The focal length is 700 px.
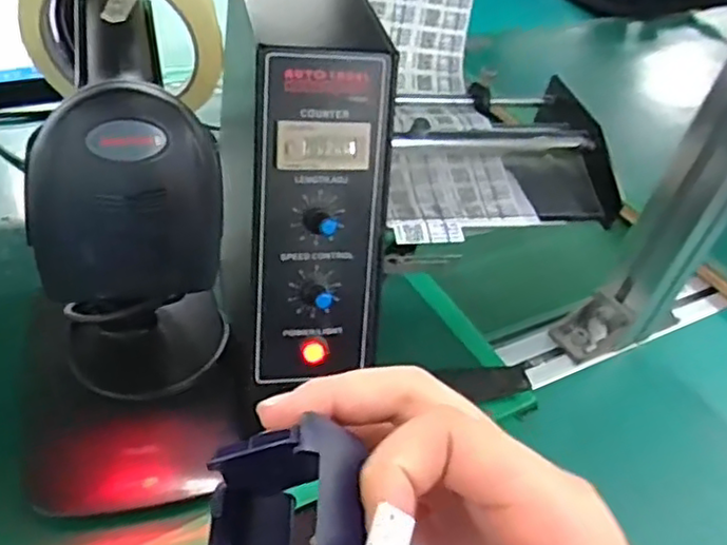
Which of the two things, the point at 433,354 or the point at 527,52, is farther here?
the point at 527,52

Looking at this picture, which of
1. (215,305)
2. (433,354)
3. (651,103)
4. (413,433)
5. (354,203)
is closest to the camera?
(413,433)

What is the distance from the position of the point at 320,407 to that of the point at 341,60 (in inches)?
8.00

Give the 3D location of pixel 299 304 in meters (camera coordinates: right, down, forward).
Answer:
(-0.035, 0.017, 0.375)

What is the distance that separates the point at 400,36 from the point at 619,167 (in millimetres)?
991

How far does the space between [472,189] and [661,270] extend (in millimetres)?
191

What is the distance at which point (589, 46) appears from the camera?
49.36 inches

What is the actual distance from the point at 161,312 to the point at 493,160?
9.16 inches

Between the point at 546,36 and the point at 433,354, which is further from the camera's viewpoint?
the point at 546,36

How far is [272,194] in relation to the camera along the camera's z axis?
348 mm

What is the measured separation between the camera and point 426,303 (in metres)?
0.54

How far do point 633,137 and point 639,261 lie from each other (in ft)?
2.72

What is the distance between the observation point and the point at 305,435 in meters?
0.17

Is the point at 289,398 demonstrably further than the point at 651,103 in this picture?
No

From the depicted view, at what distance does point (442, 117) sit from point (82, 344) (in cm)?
26.1

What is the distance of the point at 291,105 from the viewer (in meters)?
0.34

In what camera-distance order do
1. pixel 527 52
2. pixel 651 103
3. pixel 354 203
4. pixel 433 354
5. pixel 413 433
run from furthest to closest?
1. pixel 527 52
2. pixel 651 103
3. pixel 433 354
4. pixel 354 203
5. pixel 413 433

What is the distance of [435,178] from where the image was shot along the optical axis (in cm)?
40.6

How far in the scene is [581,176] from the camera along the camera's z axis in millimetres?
437

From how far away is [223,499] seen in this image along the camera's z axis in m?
0.21

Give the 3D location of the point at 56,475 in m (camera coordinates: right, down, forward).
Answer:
(-0.165, 0.109, 0.370)

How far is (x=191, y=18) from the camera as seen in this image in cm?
32.2

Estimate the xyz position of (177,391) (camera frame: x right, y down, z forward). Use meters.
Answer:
(-0.112, 0.071, 0.414)
